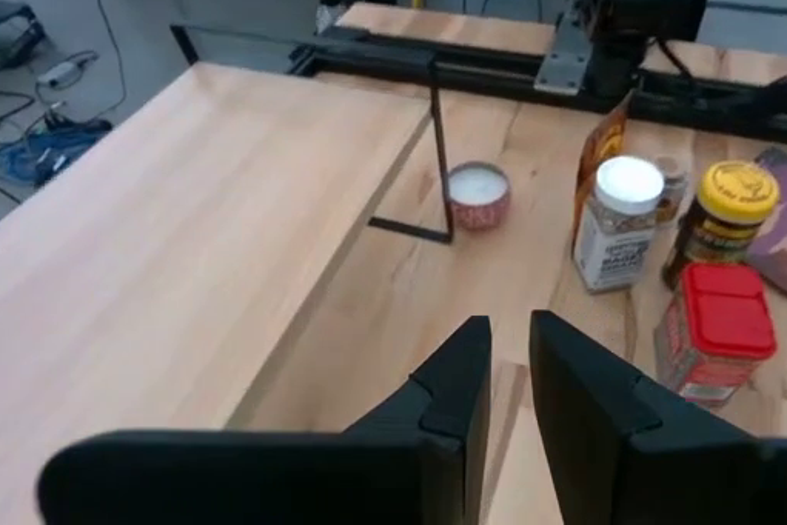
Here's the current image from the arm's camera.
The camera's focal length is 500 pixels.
**Question:** If a cloth were dragged sideways across the view toward the right, which would be the final one it met, the small white-lidded jar located at (615, 233) or the yellow-topped jar located at (735, 199)?
**Answer:** the yellow-topped jar

**Question:** If someone pokes the right side of the yellow-topped jar located at (735, 199) from the camera's perspective, does it slide closer or farther with respect to the small white-lidded jar located at (615, 233)?
**Answer:** closer

